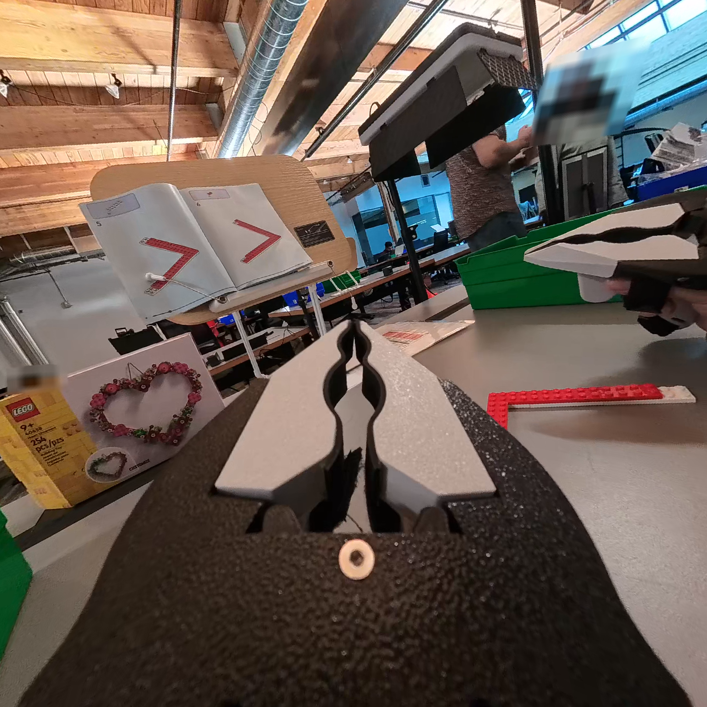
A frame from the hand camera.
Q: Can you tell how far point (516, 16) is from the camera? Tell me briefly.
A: 4.25 meters from the camera.
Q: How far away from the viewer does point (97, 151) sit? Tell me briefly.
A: It's 4.01 meters away.
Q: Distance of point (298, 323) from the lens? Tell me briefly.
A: Its depth is about 2.12 meters.
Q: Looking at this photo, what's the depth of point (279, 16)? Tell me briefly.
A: 2.08 meters.
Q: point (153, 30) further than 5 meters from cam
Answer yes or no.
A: no
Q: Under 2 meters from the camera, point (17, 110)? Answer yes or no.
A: no
